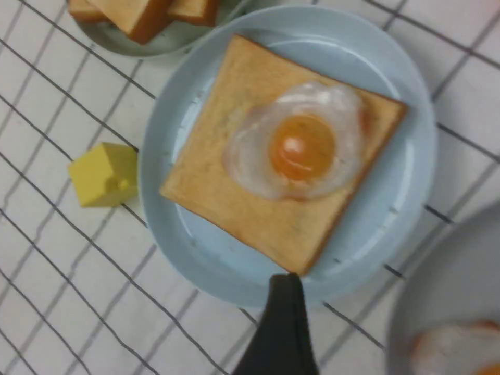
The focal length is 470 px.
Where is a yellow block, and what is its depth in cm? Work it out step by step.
Location: (104, 175)
Edge pixels: (69, 175), (137, 174)
Span in the image = sqrt((137 - 69)^2 + (175 - 174)^2) = 68 px
Real span ≈ 5.1 cm
Depth = focal length * real span / span in the image = 470 * 5.1 / 68 = 35.2 cm
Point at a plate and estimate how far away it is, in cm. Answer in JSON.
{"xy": [407, 171], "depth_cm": 28.1}
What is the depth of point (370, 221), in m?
0.290
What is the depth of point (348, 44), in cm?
29.3
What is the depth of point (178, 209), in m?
0.343
